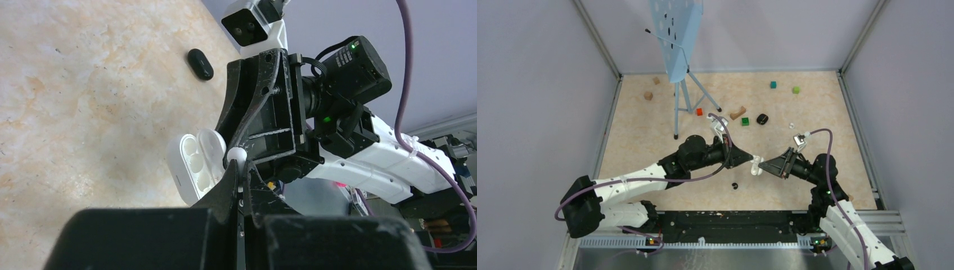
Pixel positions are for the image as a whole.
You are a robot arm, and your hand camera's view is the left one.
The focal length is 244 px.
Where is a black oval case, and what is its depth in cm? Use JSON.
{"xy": [200, 63], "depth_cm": 47.5}
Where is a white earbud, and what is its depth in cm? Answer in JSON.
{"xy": [237, 154], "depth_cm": 15.1}
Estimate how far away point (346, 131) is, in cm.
31.2
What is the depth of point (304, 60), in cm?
25.3
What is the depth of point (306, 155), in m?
0.393
